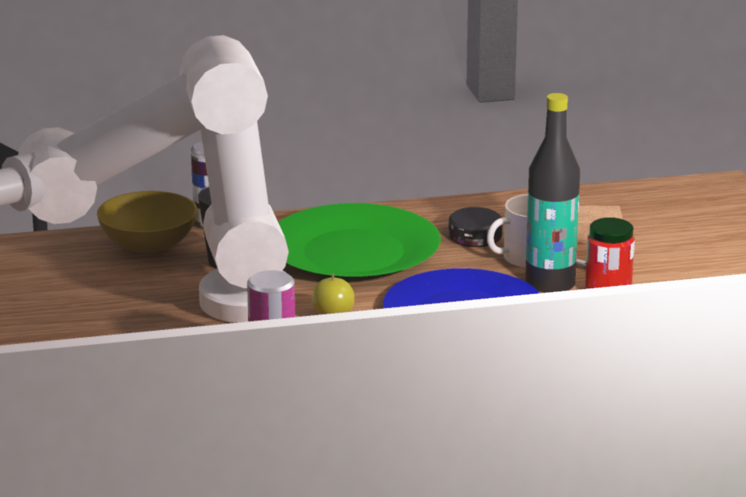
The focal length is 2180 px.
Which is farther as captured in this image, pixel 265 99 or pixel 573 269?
pixel 573 269

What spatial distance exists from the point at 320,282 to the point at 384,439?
19.40 inches

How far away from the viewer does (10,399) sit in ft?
8.566

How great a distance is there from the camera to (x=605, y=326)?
8.994 feet

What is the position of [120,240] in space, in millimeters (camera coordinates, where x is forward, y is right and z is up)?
(3362, -388, 13)

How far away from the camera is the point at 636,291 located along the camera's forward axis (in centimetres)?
273.1

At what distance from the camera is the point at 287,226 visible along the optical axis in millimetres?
3448

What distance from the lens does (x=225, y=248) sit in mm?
3135

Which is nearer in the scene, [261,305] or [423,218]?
[261,305]

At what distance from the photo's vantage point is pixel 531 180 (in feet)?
10.569

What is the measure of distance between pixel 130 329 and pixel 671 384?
0.825 metres

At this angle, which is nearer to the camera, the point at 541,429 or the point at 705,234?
the point at 541,429

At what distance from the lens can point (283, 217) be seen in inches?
138.81

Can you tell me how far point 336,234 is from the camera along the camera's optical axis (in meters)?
3.457

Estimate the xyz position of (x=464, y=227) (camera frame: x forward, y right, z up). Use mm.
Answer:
(3410, 143, 32)

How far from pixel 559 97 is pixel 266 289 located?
528mm

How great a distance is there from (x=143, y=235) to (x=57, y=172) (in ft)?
0.756
